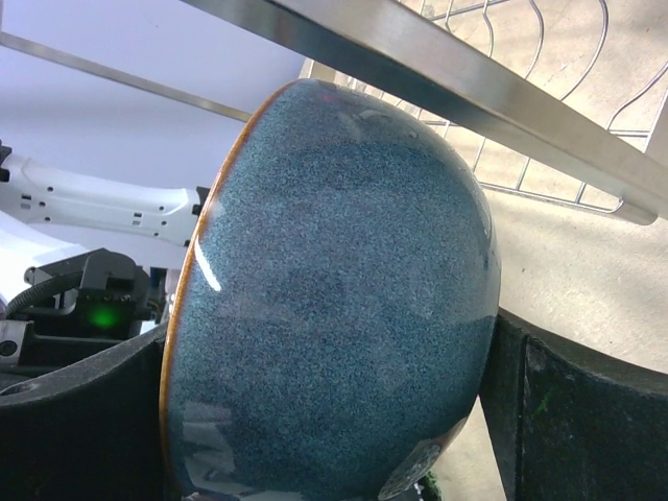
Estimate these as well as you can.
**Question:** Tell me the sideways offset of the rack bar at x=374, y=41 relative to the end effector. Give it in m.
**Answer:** 0.007 m right

